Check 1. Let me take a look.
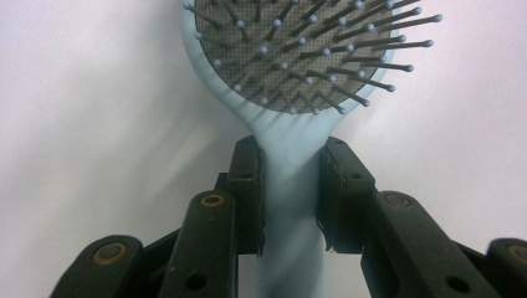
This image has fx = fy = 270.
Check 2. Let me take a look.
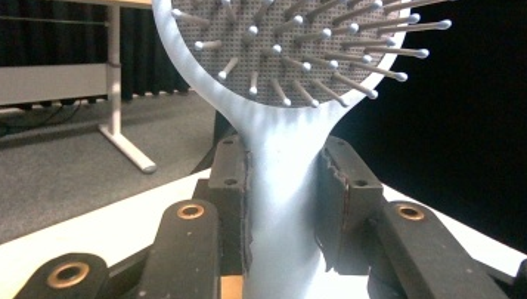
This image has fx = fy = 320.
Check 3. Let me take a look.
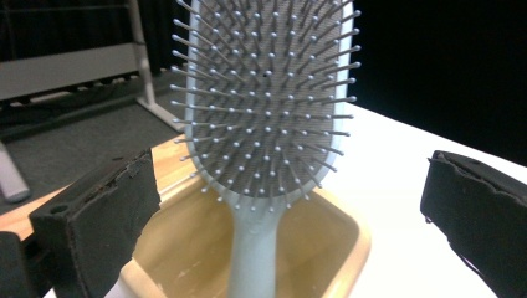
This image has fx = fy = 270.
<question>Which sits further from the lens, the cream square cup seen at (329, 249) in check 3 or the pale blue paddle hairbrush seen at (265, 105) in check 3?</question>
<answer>Seen from the camera, of the pale blue paddle hairbrush seen at (265, 105) in check 3 and the cream square cup seen at (329, 249) in check 3 the further one is the cream square cup.</answer>
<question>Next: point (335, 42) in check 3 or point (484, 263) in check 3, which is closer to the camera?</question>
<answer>Of point (335, 42) in check 3 and point (484, 263) in check 3, the lower depth value goes to point (484, 263) in check 3.</answer>
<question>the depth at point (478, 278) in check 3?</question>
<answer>The camera is separated from point (478, 278) in check 3 by 21.9cm.</answer>
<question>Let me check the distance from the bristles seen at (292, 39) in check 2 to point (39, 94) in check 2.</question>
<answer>The segment joining the bristles seen at (292, 39) in check 2 and point (39, 94) in check 2 has a length of 170.8cm.</answer>
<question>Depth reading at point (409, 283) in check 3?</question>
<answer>The z-distance from the camera to point (409, 283) in check 3 is 21.2cm.</answer>
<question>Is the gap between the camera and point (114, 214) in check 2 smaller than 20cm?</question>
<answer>No</answer>
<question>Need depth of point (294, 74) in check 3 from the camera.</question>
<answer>Measured from the camera, point (294, 74) in check 3 is 11.0cm away.</answer>
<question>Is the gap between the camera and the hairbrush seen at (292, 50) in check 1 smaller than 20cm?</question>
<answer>Yes</answer>
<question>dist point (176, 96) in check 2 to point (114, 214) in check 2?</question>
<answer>The segment joining point (176, 96) in check 2 and point (114, 214) in check 2 has a length of 224.1cm.</answer>
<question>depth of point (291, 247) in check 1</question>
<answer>Point (291, 247) in check 1 lies at roughly 9.2cm from the camera.</answer>
